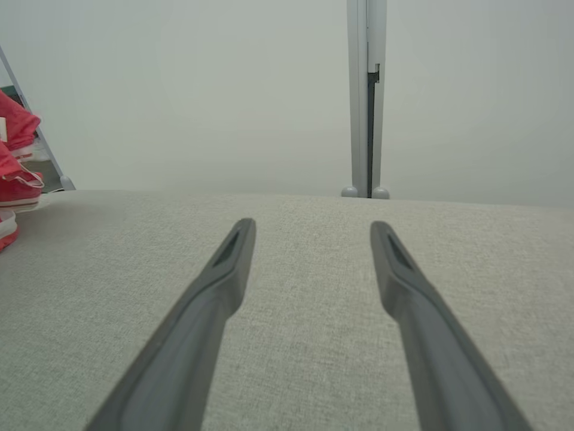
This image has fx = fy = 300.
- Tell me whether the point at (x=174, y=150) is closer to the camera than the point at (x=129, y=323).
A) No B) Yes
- A) No
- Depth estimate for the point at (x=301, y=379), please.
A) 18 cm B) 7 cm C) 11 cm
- A) 18 cm
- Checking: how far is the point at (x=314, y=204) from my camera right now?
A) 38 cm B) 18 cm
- A) 38 cm
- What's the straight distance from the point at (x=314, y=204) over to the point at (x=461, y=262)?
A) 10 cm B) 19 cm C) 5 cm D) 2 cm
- B) 19 cm
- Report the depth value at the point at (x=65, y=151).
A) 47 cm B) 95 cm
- B) 95 cm
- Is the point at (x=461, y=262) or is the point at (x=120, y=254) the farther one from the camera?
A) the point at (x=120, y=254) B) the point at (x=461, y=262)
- A) the point at (x=120, y=254)
